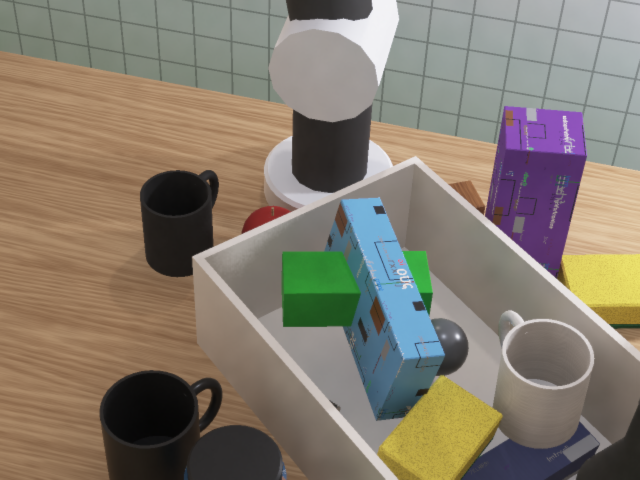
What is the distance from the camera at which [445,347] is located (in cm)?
106.7

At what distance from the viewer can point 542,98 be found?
156.4 centimetres

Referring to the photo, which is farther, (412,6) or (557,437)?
(412,6)

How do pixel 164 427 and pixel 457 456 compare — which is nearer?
pixel 457 456

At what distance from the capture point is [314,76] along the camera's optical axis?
1157 millimetres

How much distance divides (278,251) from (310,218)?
4.4cm

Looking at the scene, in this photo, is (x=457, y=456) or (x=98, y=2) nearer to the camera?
(x=457, y=456)

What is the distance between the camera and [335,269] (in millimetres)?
1069

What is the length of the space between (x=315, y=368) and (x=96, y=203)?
33.2 centimetres

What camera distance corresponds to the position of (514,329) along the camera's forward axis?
1.022 m

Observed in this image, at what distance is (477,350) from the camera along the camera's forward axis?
117.1 centimetres

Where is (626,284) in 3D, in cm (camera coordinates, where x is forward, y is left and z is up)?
(119.6, -30.7, -4.5)

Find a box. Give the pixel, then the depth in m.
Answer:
[385,311], 1.000 m

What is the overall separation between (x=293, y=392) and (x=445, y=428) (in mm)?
131

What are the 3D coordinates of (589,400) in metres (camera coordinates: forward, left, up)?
(1.098, -0.248, -0.148)

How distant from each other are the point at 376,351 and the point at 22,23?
3.028 ft

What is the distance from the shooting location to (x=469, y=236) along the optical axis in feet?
3.802

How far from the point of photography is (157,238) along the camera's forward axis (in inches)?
47.24
